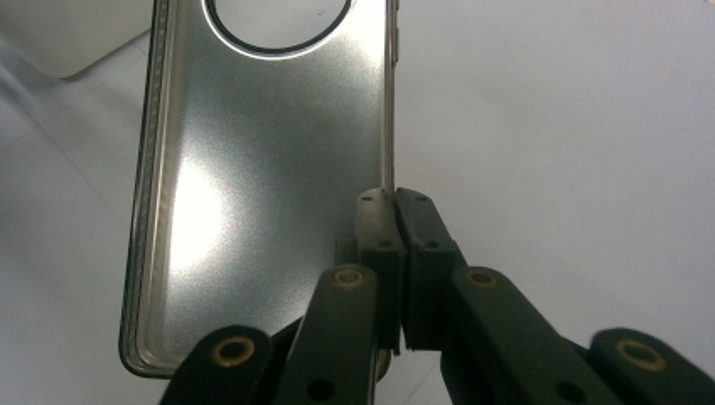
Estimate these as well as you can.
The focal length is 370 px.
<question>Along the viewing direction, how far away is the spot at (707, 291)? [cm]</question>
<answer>17.9 centimeters</answer>
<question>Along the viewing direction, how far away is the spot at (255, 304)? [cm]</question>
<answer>9.6 centimeters</answer>
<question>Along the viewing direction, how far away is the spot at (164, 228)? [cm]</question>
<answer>9.8 centimeters</answer>
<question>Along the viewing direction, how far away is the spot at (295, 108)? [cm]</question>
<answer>10.3 centimeters</answer>
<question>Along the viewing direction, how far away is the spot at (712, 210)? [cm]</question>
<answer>19.8 centimeters</answer>
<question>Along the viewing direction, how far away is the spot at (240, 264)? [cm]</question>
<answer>9.7 centimeters</answer>
